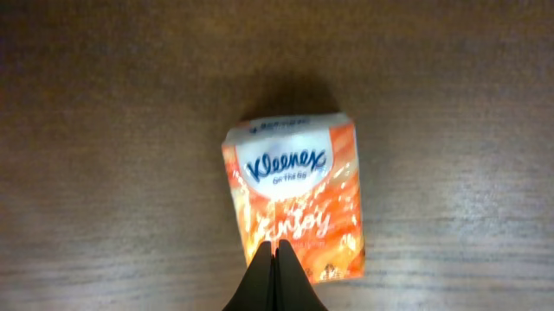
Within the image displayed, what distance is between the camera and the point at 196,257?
0.157 m

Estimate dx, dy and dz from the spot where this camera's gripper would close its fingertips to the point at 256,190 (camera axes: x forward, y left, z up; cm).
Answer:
(1.7, 0.7, 2.0)

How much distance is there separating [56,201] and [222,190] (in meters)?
0.088

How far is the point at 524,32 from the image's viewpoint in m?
0.118

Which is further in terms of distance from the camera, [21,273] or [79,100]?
[21,273]

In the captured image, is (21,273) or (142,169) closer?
(142,169)

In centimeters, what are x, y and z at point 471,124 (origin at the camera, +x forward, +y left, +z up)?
(13.1, -9.1, 1.5)

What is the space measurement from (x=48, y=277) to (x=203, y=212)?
0.342ft

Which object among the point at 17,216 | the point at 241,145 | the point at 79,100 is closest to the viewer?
the point at 241,145

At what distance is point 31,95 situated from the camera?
0.128 metres

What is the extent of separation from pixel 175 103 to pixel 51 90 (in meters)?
0.057

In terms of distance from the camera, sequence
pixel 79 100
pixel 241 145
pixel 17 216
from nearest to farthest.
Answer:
pixel 241 145 → pixel 79 100 → pixel 17 216

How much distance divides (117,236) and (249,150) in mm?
101

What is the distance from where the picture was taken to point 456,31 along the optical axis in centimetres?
11.8

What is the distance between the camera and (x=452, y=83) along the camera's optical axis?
125 millimetres

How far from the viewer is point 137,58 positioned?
4.82 inches

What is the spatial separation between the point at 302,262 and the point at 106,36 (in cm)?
13.0

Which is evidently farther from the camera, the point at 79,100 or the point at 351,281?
the point at 351,281

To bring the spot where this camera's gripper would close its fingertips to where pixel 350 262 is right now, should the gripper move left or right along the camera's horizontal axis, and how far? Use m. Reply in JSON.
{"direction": "right", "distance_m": 0.033}

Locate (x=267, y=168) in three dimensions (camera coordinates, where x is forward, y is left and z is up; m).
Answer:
(0.108, 0.004, -0.005)

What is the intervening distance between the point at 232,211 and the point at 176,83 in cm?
6.9

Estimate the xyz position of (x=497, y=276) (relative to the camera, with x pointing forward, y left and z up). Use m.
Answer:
(0.160, -0.127, -0.069)

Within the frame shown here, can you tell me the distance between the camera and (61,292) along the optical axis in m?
0.166

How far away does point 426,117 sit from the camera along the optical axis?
0.131 m

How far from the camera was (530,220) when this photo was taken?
0.148 meters

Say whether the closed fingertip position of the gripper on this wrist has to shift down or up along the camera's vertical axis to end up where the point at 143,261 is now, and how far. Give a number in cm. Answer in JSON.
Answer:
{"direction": "down", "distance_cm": 2.6}

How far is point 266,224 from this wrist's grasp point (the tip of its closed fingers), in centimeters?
2.3
